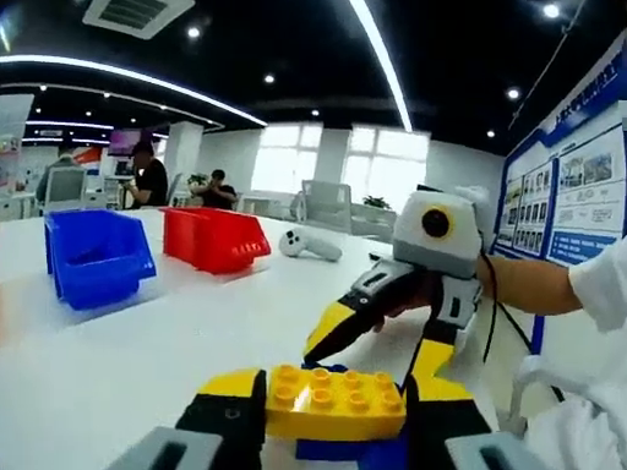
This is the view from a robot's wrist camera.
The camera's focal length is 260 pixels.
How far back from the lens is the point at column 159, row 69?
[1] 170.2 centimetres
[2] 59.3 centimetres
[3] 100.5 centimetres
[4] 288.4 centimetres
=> [4]
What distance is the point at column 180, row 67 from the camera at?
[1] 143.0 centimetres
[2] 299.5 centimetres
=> [2]
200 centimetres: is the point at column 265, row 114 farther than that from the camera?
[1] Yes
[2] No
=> [1]
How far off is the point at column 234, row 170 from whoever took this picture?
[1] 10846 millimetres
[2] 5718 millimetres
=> [2]
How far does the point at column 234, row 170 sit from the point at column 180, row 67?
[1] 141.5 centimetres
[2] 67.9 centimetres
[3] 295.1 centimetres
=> [3]
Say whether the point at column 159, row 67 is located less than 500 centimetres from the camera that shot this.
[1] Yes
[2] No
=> [1]
